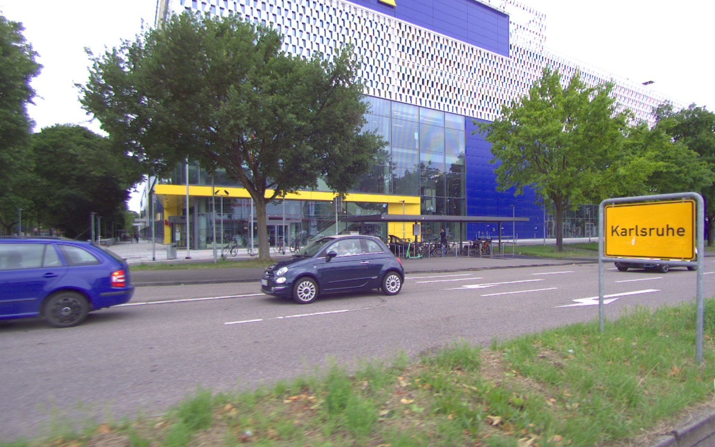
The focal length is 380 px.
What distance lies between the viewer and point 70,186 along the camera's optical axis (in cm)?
5514

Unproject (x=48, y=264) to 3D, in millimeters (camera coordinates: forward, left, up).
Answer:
(6177, 4936, -629)

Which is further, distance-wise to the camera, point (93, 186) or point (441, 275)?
point (93, 186)

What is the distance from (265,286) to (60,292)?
3615mm

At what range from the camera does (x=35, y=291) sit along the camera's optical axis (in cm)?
605

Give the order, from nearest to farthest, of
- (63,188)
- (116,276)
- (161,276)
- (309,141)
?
(116,276) → (161,276) → (309,141) → (63,188)

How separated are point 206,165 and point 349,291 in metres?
15.9

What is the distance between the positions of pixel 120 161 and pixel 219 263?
5399 millimetres

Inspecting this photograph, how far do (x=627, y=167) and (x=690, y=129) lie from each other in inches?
897

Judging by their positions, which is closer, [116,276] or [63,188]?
[116,276]

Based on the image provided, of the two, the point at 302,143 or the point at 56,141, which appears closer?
the point at 302,143

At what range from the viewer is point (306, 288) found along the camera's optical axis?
27.3ft

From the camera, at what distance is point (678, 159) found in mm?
32631

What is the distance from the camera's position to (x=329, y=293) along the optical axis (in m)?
9.27

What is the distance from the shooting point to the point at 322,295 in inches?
350

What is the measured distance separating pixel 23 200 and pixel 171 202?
25002mm

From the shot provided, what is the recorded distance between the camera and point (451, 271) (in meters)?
15.4

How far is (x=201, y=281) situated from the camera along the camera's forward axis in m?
12.2

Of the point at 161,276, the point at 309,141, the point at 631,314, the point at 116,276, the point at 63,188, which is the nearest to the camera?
the point at 631,314

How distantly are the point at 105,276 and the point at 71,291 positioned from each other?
508 mm

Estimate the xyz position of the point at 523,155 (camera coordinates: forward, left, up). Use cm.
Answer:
(3014, -1323, 521)

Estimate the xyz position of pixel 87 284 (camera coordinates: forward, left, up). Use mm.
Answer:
(6422, 4504, -984)

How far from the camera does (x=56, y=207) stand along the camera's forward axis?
67.4 metres
